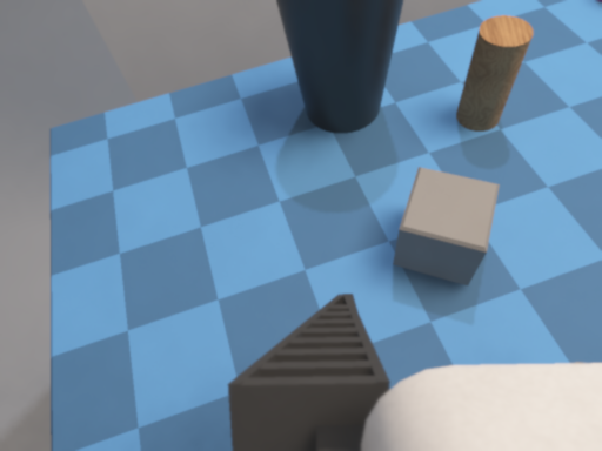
camera to the cup @ (341, 58) distance pls
Answer in m. Roughly is fine. Format: JSON
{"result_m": 0.21}
camera to the block @ (446, 226) distance pls
Answer in m. Roughly is fine. Format: JSON
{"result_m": 0.18}
camera to the cylinder @ (493, 71) distance pls
Answer in m. Roughly is fine. Format: JSON
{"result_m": 0.21}
